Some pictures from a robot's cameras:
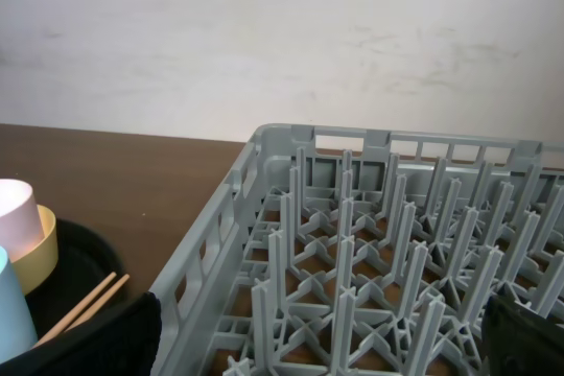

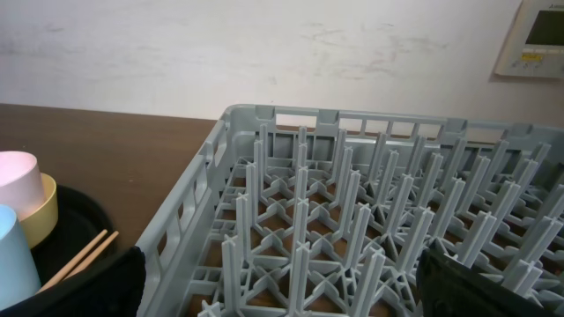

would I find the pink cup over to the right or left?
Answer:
Left
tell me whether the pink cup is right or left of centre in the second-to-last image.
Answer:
Left
